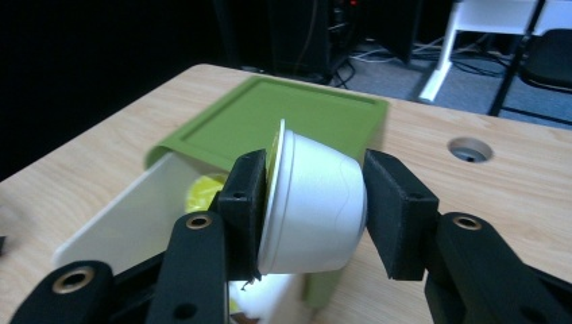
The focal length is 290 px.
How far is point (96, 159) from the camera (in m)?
0.430
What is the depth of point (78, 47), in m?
0.854
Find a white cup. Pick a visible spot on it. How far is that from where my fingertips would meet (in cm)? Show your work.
Where the fingertips would meet: pixel (308, 178), depth ≈ 11.2 cm
White cup: pixel (315, 219), depth ≈ 8.0 cm
Forward = object depth - fingertip depth = 8.0 - 11.2 = -3.2 cm
Right of the fingertips ≈ -0.1 cm
Down from the fingertips ≈ 0.9 cm
Distance = √(forward² + right² + down²) = √((-3.2)² + (-0.1)² + 0.9²) = 3.3 cm
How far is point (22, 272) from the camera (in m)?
0.300
